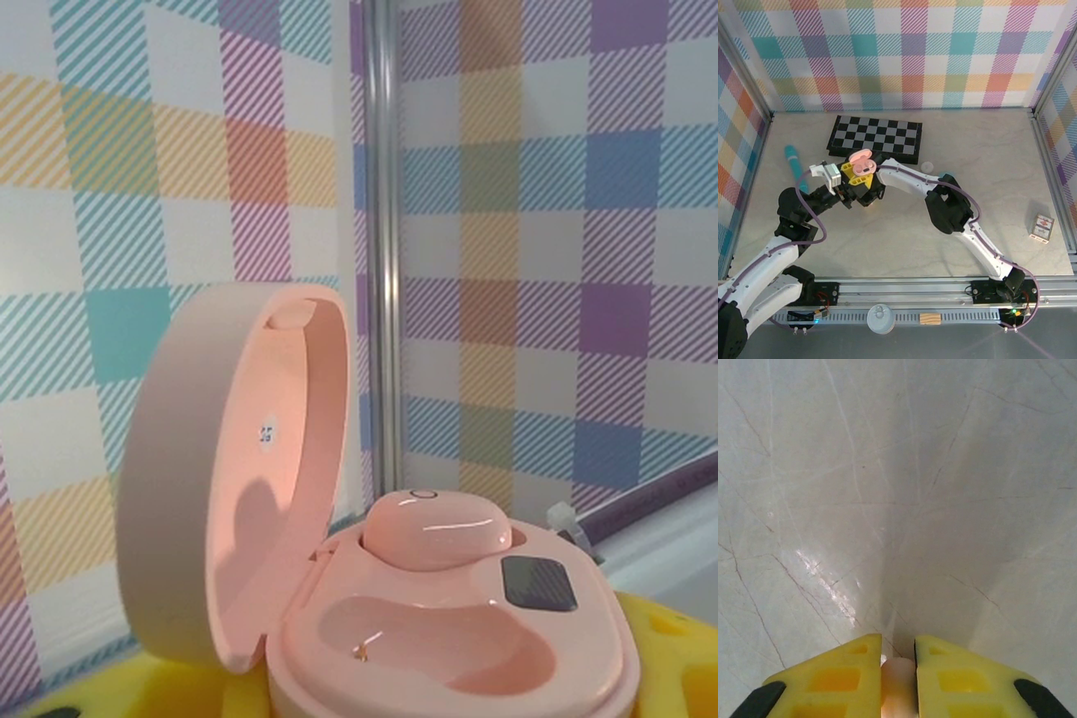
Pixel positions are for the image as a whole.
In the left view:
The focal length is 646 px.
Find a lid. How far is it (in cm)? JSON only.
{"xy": [238, 468], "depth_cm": 8.2}
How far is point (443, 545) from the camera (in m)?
0.083
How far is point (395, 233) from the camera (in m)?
0.924
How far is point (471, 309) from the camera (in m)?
0.899
